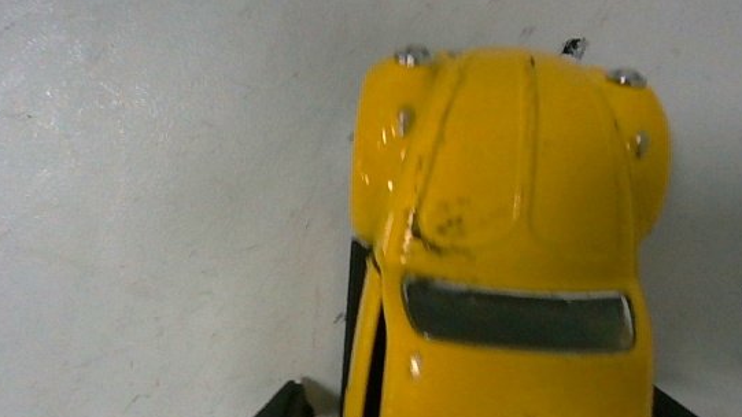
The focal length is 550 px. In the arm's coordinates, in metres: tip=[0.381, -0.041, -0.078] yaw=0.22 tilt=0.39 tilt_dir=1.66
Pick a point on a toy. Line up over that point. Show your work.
Toy: pixel (512, 166)
Where the gripper would land: (431, 390)
Offset right in the image ~ 0.006 m
Offset up in the image ~ 0.040 m
Image right, in the arm's axes = (cos(yaw), sin(yaw)) = (cos(0.22), sin(0.22)) = (0.976, 0.218)
Image up, in the arm's axes = (-sin(yaw), cos(yaw)) = (-0.218, 0.976)
Move = offset right * image right + offset up * image up = 0.006 * (0.976, 0.218) + 0.040 * (-0.218, 0.976) = (-0.003, 0.040) m
New position = tip + move = (0.381, -0.041) + (-0.003, 0.040) = (0.378, -0.001) m
Distance to move = sqrt((-0.003)**2 + 0.040**2) = 0.040 m
Lined up before the move (within 0.02 m)? 0.040 >= 0.02, so no
